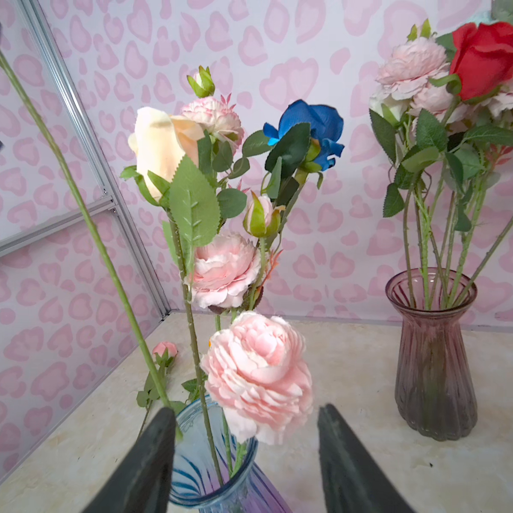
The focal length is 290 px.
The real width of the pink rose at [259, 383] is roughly 6.6 cm.
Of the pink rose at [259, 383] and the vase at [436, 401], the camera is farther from the vase.
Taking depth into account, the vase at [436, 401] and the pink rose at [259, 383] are 34.9 cm apart.
